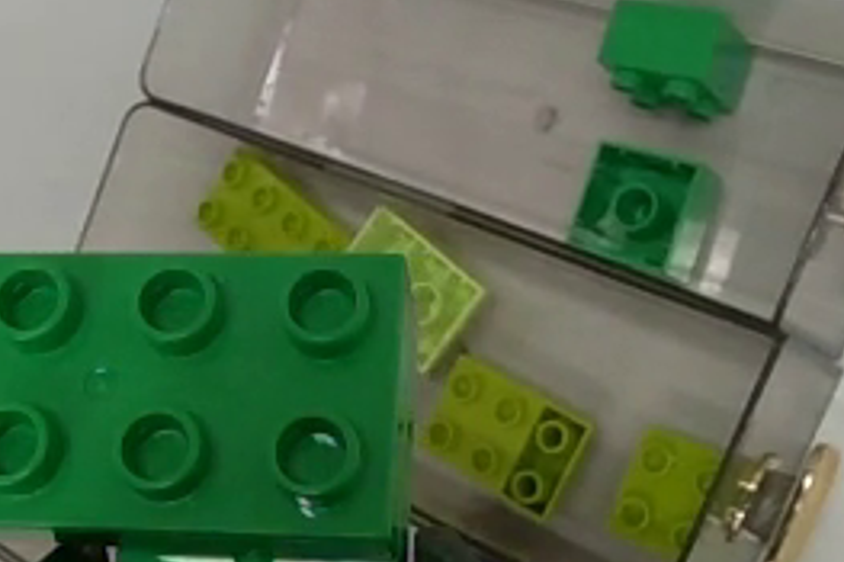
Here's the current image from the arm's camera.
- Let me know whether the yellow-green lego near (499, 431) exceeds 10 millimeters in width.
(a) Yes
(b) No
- (a)
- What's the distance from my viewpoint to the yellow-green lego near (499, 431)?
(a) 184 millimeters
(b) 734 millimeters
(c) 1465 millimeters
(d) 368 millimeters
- (d)
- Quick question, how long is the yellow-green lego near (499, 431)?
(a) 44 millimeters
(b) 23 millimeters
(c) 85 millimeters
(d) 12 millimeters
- (a)
